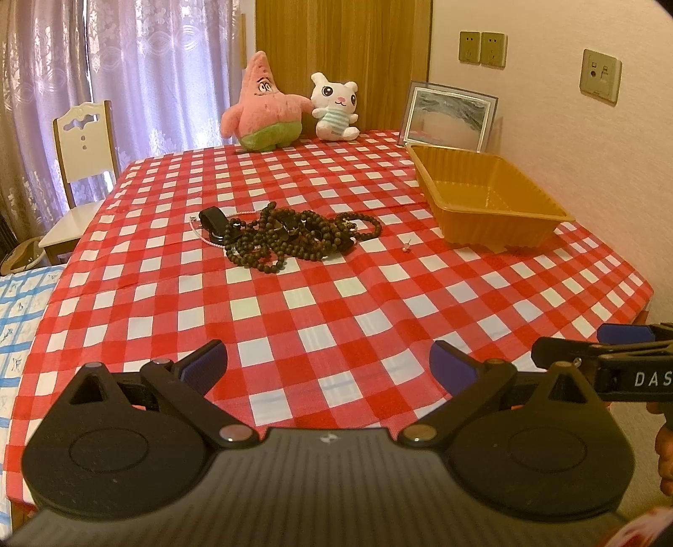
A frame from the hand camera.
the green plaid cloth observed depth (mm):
no green plaid cloth in view
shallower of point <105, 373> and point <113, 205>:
point <105, 373>
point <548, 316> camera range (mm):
269
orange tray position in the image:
<505, 229>
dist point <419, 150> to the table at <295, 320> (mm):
400
